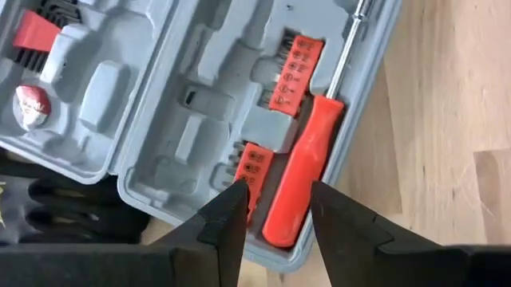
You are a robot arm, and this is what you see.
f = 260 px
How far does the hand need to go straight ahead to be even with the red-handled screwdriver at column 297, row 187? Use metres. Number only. 0.032
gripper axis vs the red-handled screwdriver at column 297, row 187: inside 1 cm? no
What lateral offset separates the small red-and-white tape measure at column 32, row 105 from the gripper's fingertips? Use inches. left by 6.8
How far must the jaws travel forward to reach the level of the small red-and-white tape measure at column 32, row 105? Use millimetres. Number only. 86
